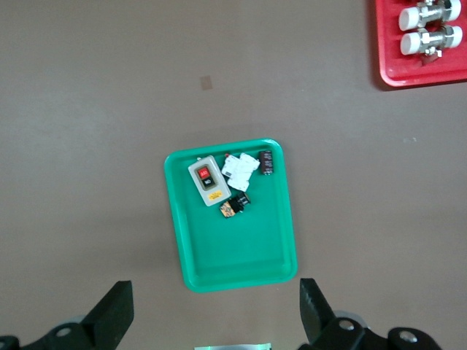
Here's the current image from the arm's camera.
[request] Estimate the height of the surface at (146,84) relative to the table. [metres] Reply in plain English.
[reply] It's 0.000m up.
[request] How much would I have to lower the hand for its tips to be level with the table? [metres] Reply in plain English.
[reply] I'd estimate 0.489m.
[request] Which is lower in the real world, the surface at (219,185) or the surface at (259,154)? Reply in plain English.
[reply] It's the surface at (259,154).
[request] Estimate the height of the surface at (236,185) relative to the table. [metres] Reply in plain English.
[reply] It's 0.035m up.
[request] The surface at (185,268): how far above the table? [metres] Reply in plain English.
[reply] It's 0.025m up.
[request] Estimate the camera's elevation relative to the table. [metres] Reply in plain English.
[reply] It's 0.645m up.
